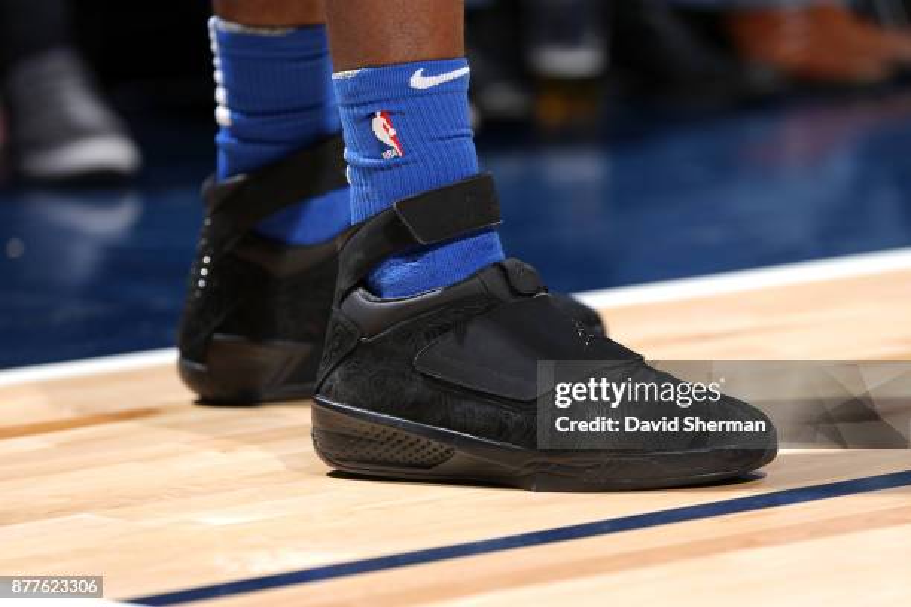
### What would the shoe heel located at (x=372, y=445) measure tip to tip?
about 0.10 m

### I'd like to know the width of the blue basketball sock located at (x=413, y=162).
about 0.09 m

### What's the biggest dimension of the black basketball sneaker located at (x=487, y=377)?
about 0.31 m

